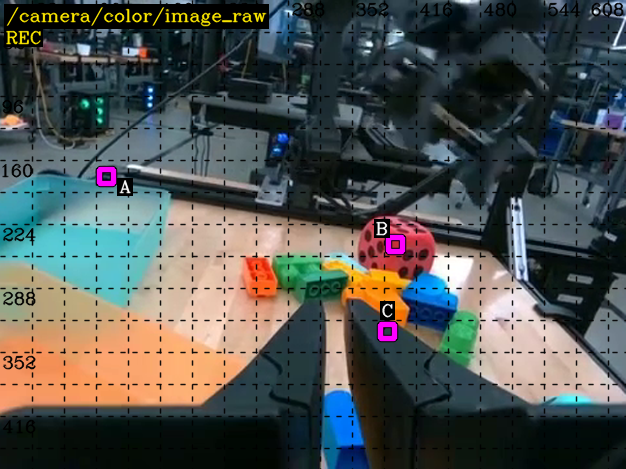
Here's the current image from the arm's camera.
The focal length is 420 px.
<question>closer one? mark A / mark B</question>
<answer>Closer: mark B</answer>
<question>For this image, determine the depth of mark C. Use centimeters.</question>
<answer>Looks like 8.4 cm.</answer>
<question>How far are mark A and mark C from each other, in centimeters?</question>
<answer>About 78.2 cm apart.</answer>
